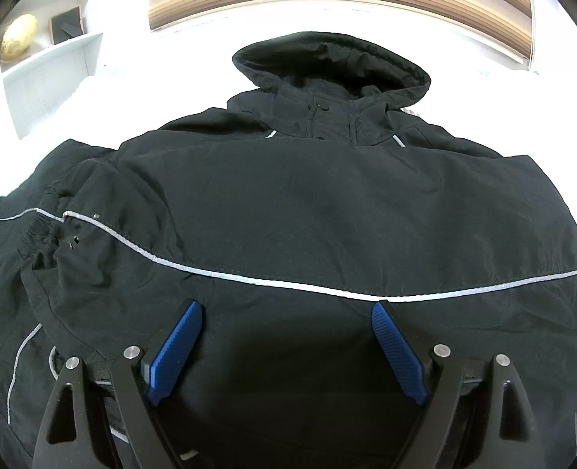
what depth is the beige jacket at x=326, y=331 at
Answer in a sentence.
There isn't a beige jacket in this view.
